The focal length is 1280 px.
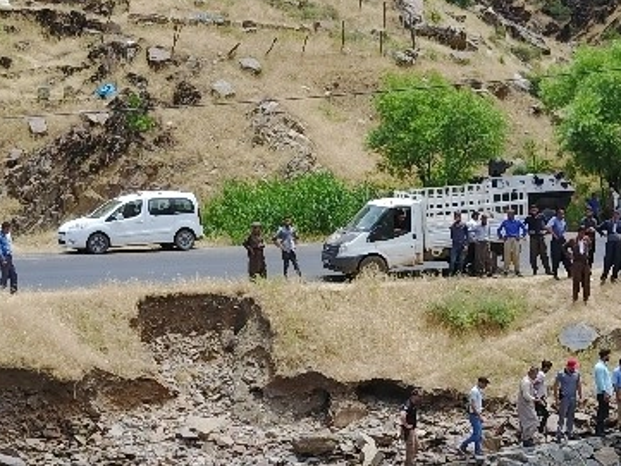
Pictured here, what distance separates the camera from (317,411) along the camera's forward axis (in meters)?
23.2

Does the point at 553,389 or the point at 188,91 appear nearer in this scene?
the point at 553,389

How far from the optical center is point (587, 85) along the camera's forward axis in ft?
155

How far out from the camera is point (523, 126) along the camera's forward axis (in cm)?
5494

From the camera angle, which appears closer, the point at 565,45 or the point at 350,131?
the point at 350,131

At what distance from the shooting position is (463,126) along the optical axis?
44.5 m

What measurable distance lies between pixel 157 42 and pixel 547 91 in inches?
607

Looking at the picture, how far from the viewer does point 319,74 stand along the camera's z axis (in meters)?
52.8

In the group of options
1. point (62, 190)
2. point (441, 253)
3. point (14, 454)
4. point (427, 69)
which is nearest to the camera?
point (14, 454)

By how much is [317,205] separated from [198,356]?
1522cm

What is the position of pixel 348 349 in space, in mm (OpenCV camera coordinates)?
(704, 2171, 23729)

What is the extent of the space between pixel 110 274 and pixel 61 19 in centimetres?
2356

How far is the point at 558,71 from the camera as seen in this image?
177 ft

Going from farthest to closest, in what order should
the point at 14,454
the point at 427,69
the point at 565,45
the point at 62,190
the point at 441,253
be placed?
the point at 565,45 → the point at 427,69 → the point at 62,190 → the point at 441,253 → the point at 14,454

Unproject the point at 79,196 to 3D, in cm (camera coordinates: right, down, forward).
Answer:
(-766, -119, 4301)

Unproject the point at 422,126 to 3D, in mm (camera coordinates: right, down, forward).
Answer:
(3846, -3650, 44225)

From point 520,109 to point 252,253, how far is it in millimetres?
31830

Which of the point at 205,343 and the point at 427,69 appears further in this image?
the point at 427,69

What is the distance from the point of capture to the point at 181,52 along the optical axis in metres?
50.6

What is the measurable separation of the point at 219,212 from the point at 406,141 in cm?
843

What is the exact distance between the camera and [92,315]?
2406cm

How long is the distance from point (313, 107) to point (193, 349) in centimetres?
2716

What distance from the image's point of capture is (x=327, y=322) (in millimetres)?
24260
